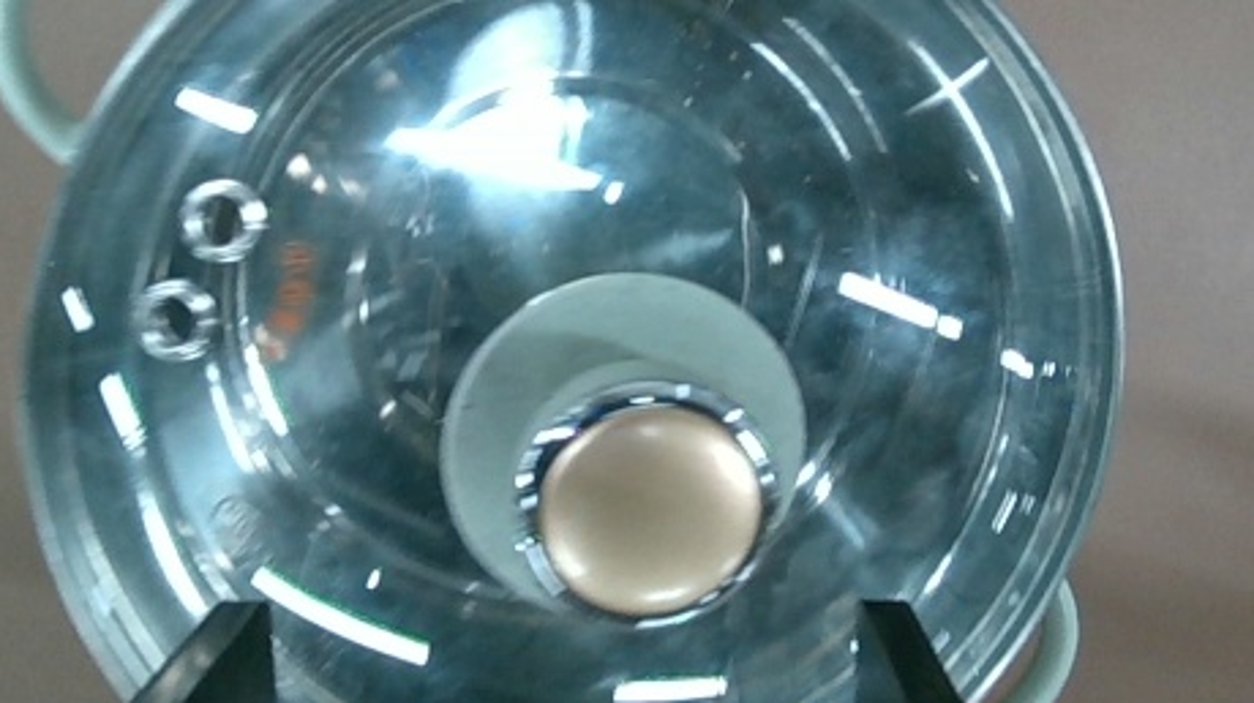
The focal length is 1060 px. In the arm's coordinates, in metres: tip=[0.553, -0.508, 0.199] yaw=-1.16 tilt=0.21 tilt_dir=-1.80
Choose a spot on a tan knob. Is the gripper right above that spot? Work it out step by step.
Tan knob: at (647, 513)
Spot straight below the gripper: (560, 599)
Gap right in the image ≈ 0.014 m
Gap up in the image ≈ 0.014 m
Image right, in the arm's axes = (cos(yaw), sin(yaw)) = (cos(-1.16), sin(-1.16)) = (0.399, -0.917)
Image up, in the arm's axes = (-sin(yaw), cos(yaw)) = (0.917, 0.399)
Move = gap right * image right + gap up * image up = 0.014 * (0.399, -0.917) + 0.014 * (0.917, 0.399) = (0.018, -0.007) m
Goal = tip + move = (0.553, -0.508) + (0.018, -0.007) = (0.571, -0.515) m
Distance to move = sqrt(0.018^2 + (-0.007)^2) = 0.019 m
Lined up (within 0.02 m)? 0.019 < 0.02, so yes
